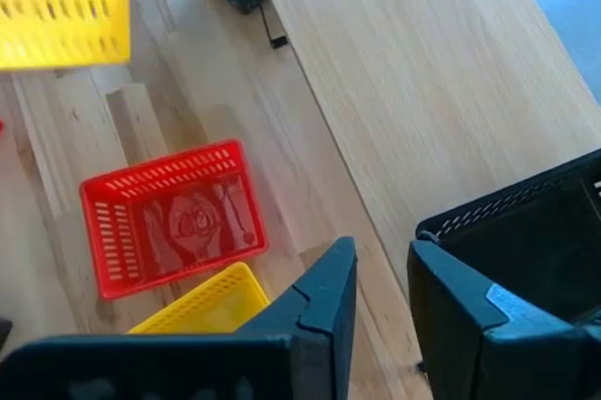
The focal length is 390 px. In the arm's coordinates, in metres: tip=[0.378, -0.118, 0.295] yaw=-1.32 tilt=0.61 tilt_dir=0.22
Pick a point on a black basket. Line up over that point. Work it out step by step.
Black basket: pixel (580, 245)
Going straight down, the gripper lands at: (351, 277)
Offset right in the picture ≈ 0.157 m
Offset up in the picture ≈ 0.019 m
Picture right, in the arm's axes = (cos(yaw), sin(yaw)) = (cos(-1.32), sin(-1.32)) = (0.248, -0.969)
Picture up, in the arm's axes = (-sin(yaw), cos(yaw)) = (0.969, 0.248)
Move = offset right × picture right + offset up × picture up = 0.157 × (0.248, -0.969) + 0.019 × (0.969, 0.248) = (0.057, -0.147) m
Goal = tip + move = (0.378, -0.118) + (0.057, -0.147) = (0.435, -0.265) m
Distance to move = √(0.057² + (-0.147)²) = 0.158 m
Lined up already (within 0.02 m)? 0.158 ≥ 0.02, so no
